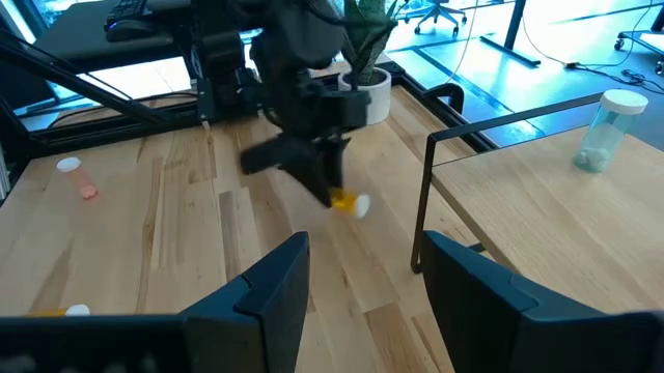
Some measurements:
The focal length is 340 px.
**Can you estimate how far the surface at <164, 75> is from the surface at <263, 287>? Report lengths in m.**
0.948 m

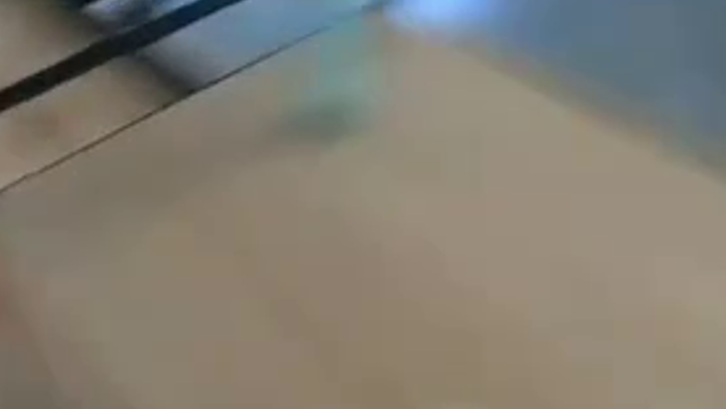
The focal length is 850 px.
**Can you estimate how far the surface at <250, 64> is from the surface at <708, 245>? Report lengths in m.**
0.306 m

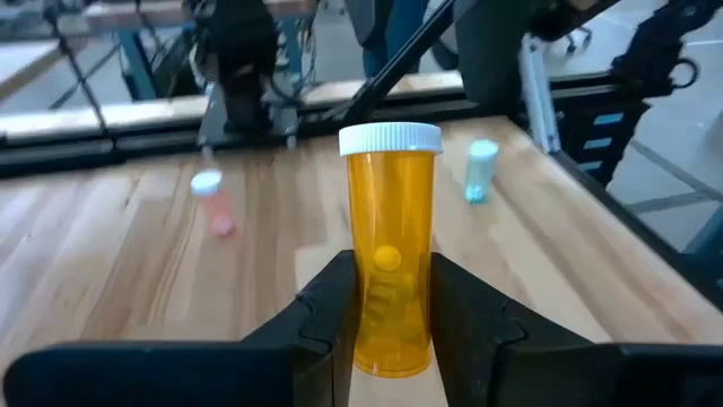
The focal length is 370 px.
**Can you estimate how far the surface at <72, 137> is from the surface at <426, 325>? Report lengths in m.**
0.559 m

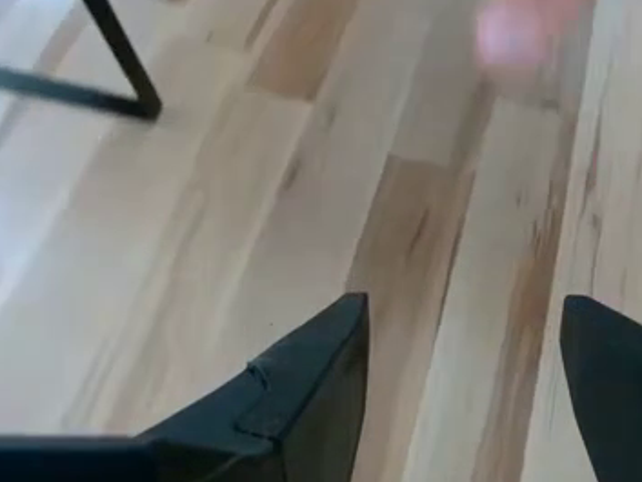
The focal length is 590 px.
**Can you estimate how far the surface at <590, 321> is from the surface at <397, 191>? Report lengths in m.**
0.189 m

